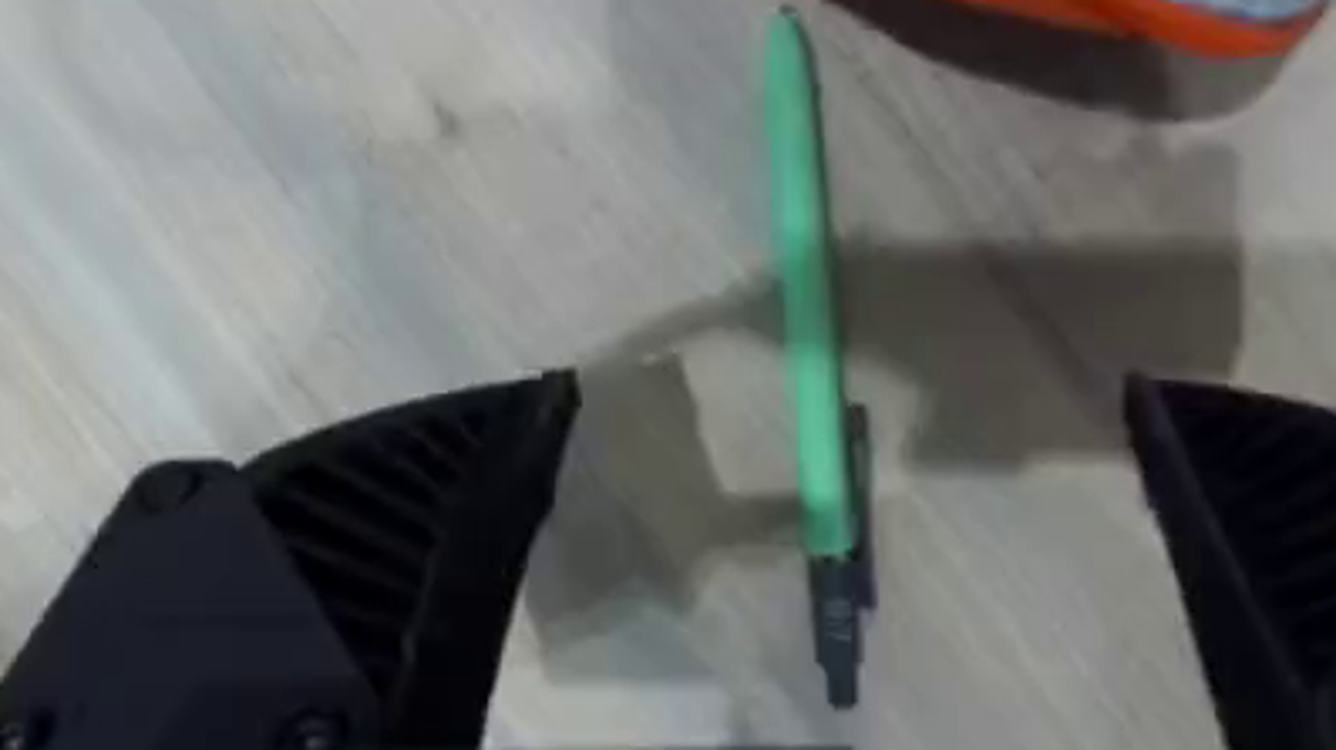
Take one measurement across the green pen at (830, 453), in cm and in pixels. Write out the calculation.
Physical span ≈ 14.7 cm
Opposite edges: (790, 11), (853, 704)
Span in pixels = √((853 − 790)² + (704 − 11)²) = 696 px
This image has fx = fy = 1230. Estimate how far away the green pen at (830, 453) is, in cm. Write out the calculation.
Distance from the camera = focal length × physical span ÷ span in pixels = 1230 × 14.7 ÷ 696 = 26.0 cm
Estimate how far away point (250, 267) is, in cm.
27.4
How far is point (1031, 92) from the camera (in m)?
0.261
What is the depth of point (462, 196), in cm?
26.9
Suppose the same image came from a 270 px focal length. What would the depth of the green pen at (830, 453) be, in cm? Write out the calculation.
Distance from the camera = focal length × physical span ÷ span in pixels = 270 × 14.7 ÷ 696 = 5.7 cm
